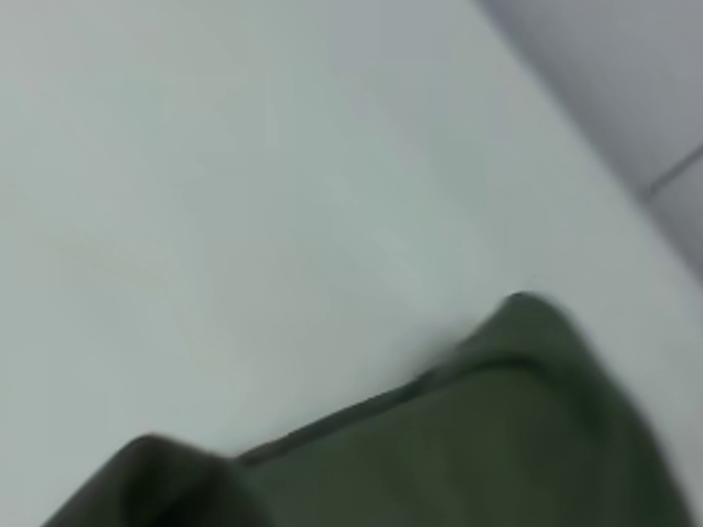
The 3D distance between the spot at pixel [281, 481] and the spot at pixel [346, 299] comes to 0.132 m.
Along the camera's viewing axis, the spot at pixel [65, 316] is 0.422 m out.
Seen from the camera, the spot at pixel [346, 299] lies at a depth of 0.554 m.
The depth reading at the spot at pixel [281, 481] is 0.433 m.
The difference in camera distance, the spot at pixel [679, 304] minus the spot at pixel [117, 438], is 0.428 m.
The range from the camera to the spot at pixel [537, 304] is 0.639 m.
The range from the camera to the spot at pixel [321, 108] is 0.655 m.
